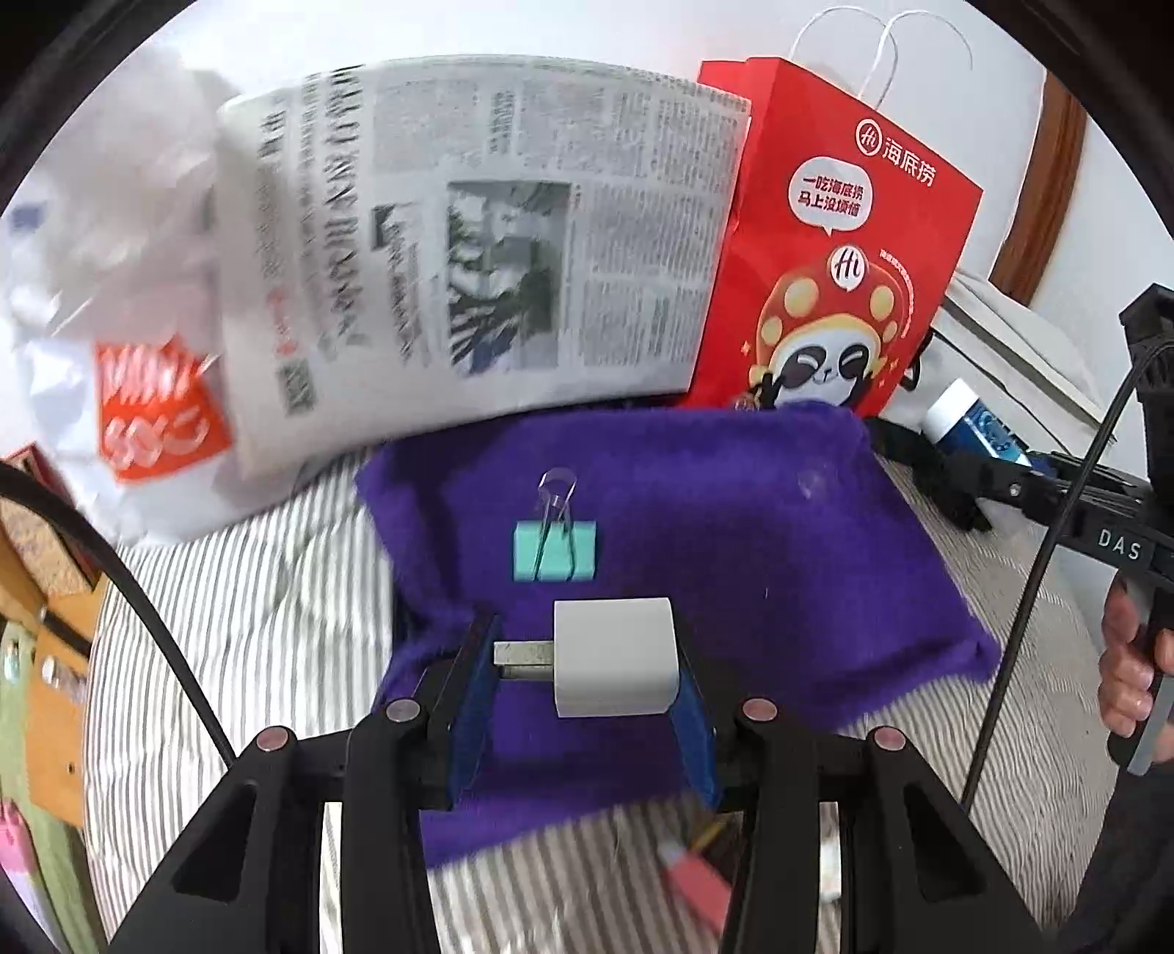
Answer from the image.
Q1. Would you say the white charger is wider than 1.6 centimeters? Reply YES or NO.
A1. YES

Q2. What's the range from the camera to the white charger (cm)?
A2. 9.5

